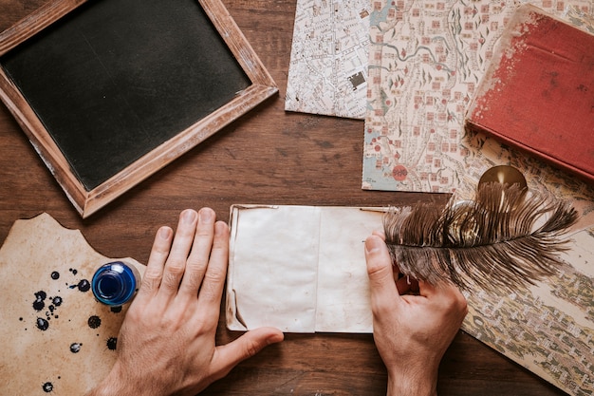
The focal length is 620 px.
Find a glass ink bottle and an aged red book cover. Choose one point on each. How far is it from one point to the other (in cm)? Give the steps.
Glass ink bottle: at (115, 283), depth ≈ 71.3 cm
Aged red book cover: at (542, 92), depth ≈ 73.4 cm
Difference across the image ≈ 54.2 cm
Depth difference = 73.4 − 71.3 = 2.1 cm
Straight-line distance = √(difference across the image² + depth difference²) = √(54.2² + 2.1²) = 54.2 cm
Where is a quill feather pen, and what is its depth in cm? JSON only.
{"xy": [482, 237], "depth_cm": 64.6}
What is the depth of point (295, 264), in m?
0.747
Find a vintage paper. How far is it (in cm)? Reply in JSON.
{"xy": [299, 268], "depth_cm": 74.7}
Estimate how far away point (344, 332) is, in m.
0.744
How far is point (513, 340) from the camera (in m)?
0.738
